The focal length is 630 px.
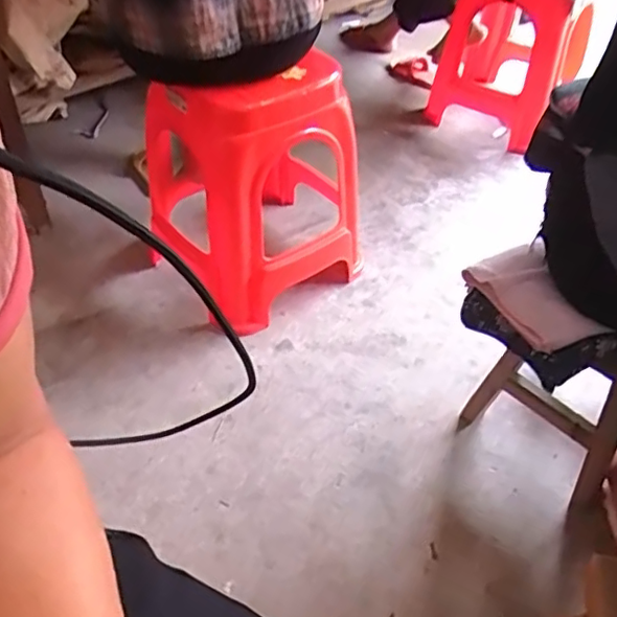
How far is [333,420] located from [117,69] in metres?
1.512

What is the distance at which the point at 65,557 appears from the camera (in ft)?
0.979

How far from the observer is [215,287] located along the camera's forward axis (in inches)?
52.50

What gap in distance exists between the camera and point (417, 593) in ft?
3.193

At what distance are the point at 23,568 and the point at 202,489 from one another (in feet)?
2.645

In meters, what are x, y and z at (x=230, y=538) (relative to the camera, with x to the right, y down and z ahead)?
(-0.128, 0.376, 1.028)

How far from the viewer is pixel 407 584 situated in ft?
3.241

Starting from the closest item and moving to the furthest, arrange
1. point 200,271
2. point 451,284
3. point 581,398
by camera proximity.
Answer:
1. point 581,398
2. point 200,271
3. point 451,284

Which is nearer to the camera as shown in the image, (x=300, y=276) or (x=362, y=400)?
(x=362, y=400)

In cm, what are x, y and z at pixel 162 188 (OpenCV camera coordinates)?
(-33.9, -27.8, 145.8)

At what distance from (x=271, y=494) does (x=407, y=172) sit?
3.656 ft

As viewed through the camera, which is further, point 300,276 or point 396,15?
point 396,15

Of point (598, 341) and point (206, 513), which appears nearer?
point (598, 341)

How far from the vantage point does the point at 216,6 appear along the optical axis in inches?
39.46

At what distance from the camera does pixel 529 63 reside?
2.133m

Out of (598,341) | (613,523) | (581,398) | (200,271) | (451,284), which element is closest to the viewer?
(598,341)

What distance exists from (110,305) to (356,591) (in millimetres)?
873

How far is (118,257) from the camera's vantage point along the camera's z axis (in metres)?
1.600

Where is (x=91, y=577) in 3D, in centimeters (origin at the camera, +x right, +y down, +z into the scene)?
(-10.4, 12.9, 30.1)

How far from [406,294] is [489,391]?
42.8 centimetres

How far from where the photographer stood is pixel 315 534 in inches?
39.93

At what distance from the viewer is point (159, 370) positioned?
1299 millimetres

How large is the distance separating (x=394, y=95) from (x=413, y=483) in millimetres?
1614
